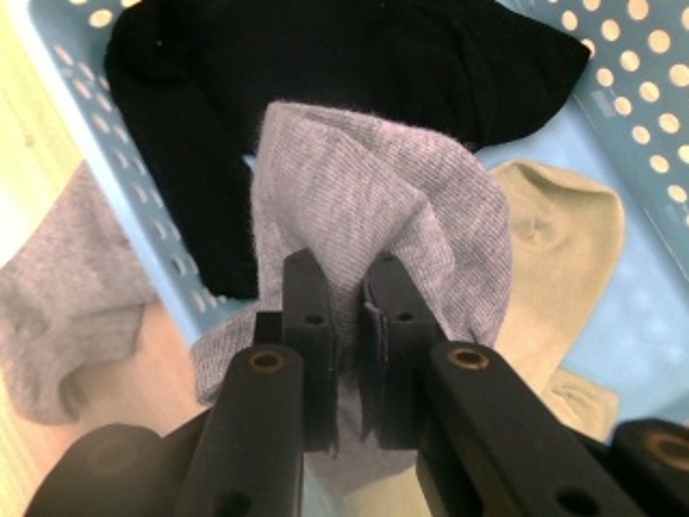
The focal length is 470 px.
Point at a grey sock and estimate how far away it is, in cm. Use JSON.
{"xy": [63, 298], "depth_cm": 23.6}
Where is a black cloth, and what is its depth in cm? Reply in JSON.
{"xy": [453, 67], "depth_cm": 21.1}
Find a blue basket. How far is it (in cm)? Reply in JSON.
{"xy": [651, 130], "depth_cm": 20.1}
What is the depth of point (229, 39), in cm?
22.5
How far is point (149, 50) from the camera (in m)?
0.196
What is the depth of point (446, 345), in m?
0.074
